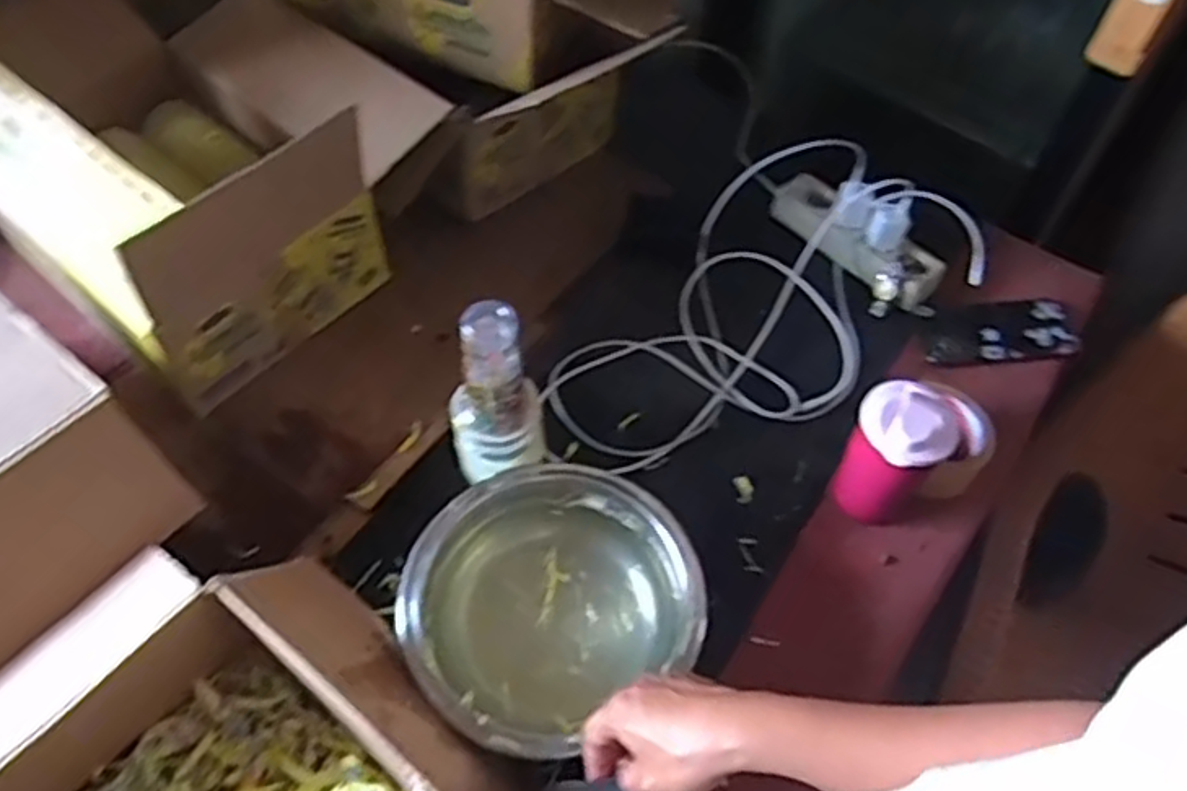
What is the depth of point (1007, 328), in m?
0.980
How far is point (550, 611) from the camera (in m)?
0.710
